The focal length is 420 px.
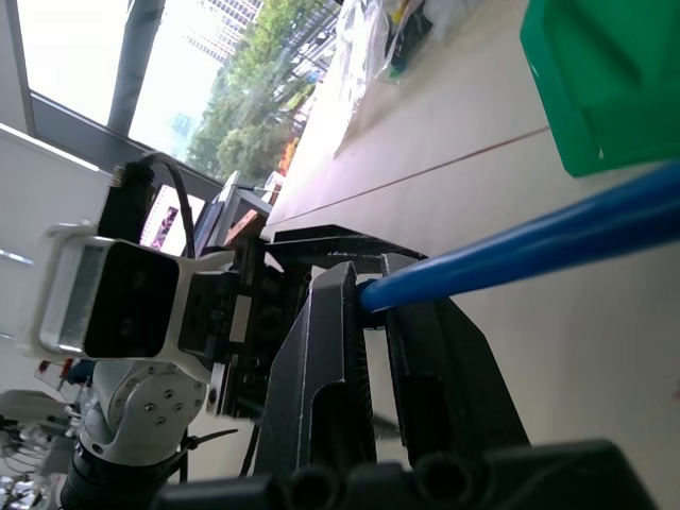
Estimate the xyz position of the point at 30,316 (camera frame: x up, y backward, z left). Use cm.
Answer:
(-2.2, -14.6, 10.7)

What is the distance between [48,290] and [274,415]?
12.1 cm

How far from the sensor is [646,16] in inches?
6.16

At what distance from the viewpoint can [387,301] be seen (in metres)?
0.074

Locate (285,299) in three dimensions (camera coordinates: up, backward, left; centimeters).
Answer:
(-2.0, -19.3, 2.3)

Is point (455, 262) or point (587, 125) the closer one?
point (455, 262)

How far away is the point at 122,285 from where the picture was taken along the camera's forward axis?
0.500ft

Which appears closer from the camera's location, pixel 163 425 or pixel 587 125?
pixel 587 125

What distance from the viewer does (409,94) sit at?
454 mm

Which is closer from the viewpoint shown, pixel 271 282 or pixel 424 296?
pixel 424 296

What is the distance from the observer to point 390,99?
49.5cm

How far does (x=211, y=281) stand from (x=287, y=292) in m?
0.035

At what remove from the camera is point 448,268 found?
62 millimetres

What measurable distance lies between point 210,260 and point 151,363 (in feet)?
0.250

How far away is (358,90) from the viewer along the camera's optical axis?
54.6cm

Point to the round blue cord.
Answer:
[554,238]

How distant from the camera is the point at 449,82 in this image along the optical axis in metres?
0.379

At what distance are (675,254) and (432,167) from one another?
20.5 cm
